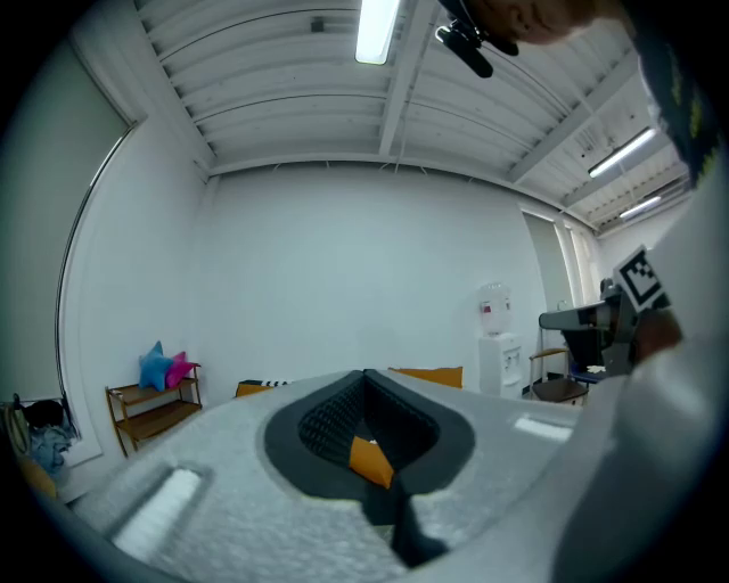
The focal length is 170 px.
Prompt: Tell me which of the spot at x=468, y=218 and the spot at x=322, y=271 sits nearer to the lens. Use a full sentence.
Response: The spot at x=468, y=218 and the spot at x=322, y=271 differ in depth, and the closer of them is the spot at x=322, y=271.

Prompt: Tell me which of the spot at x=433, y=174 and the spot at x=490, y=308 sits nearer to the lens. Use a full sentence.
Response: The spot at x=433, y=174 and the spot at x=490, y=308 differ in depth, and the closer of them is the spot at x=490, y=308.

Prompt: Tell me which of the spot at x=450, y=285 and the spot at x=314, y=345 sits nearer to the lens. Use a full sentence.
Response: The spot at x=450, y=285 and the spot at x=314, y=345 differ in depth, and the closer of them is the spot at x=314, y=345.

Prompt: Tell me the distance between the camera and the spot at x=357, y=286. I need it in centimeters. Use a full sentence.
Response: The spot at x=357, y=286 lies at roughly 139 centimeters from the camera.

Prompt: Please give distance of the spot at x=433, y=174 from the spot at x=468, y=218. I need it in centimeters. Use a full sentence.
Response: The distance separating the spot at x=433, y=174 and the spot at x=468, y=218 is roughly 65 centimeters.

